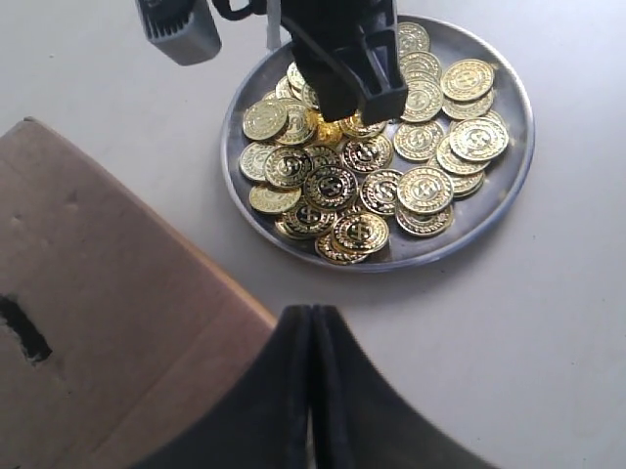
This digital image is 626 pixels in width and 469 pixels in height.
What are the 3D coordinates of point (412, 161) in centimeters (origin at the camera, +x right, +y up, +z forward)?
(6.5, 3.3, 31.1)

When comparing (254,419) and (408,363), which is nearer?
(254,419)

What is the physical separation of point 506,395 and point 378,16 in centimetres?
19.5

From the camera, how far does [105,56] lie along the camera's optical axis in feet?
1.34

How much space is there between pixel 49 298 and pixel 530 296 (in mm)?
233

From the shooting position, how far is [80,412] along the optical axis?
0.17 m

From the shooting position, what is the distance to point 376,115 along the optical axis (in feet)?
0.78

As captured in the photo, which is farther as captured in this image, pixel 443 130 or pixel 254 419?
pixel 443 130

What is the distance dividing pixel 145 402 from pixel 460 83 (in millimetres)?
268

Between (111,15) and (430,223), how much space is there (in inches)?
13.38

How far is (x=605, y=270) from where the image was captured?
26.2 cm

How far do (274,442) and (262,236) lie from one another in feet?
0.81

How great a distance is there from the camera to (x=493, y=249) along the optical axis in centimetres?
27.7

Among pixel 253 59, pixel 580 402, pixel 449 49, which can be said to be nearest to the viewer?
pixel 580 402

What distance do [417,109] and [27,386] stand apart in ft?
0.86

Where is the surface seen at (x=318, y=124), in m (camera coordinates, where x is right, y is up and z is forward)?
(0.005, 0.062, 0.334)

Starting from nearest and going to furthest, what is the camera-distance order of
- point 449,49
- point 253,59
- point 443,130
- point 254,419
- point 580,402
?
point 254,419 → point 580,402 → point 443,130 → point 449,49 → point 253,59

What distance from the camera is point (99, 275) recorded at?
0.19 meters

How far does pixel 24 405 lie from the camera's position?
175 mm

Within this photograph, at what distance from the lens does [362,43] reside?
0.732ft

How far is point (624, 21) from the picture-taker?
0.33 meters

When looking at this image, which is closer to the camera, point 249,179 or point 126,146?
point 249,179

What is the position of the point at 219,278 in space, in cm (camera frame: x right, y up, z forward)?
(-3.5, -2.5, 18.5)
